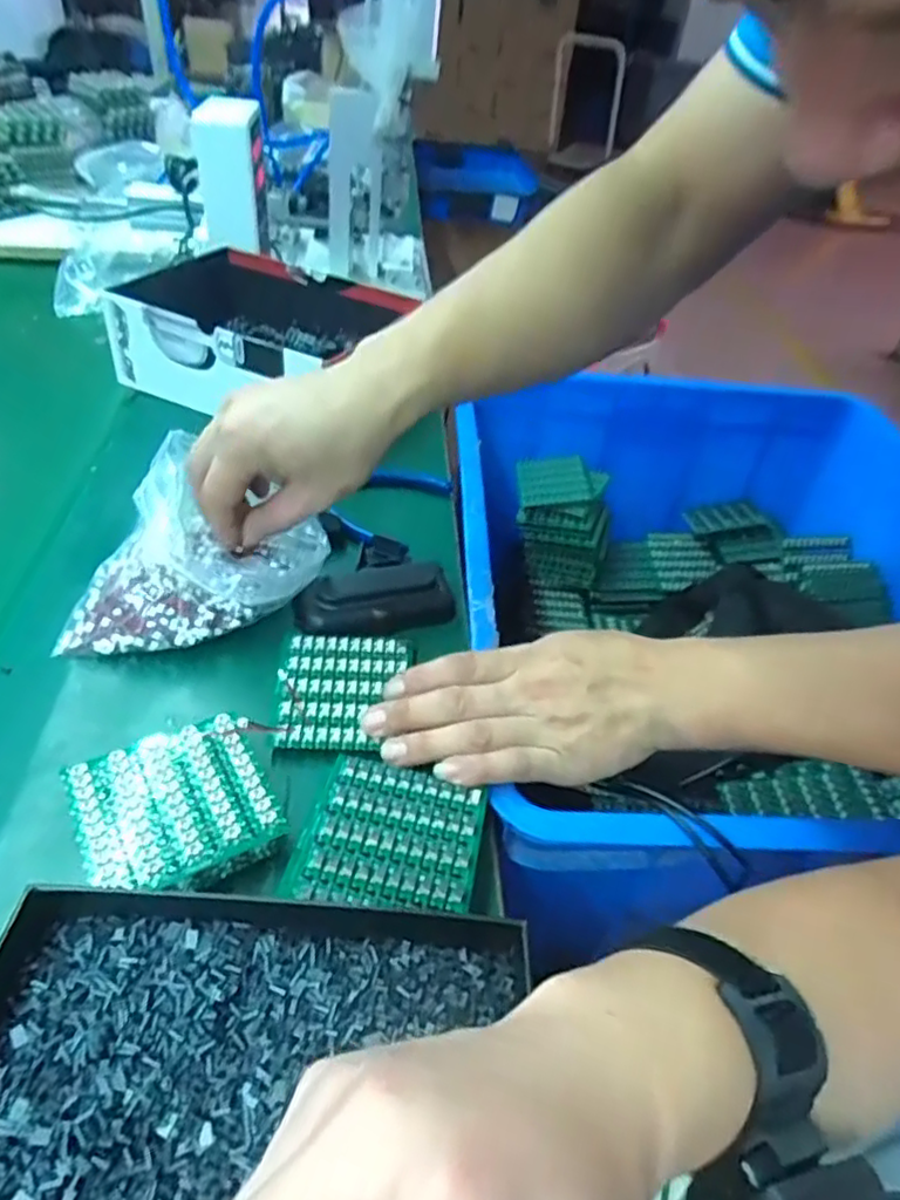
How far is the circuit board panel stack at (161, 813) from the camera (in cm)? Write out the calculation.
Edges: (77, 843), (269, 783)
Real span ≈ 10.0 cm
Span in the image = sqrt((269 - 77)^2 + (843 - 783)^2) = 201 px
Focal length ≈ 710 px
Depth = focal length * real span / span in the image = 710 * 10.0 / 201 = 35.3 cm
